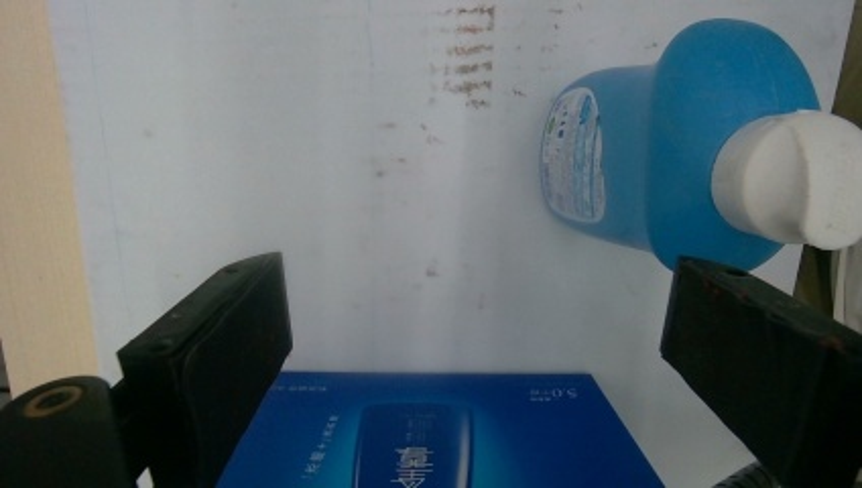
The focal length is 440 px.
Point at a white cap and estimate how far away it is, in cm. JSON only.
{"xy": [787, 161], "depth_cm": 10.4}
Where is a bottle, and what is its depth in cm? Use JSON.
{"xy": [698, 163], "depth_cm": 12.6}
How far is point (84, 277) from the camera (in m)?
0.305
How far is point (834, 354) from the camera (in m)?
0.060
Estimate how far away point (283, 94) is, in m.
0.281
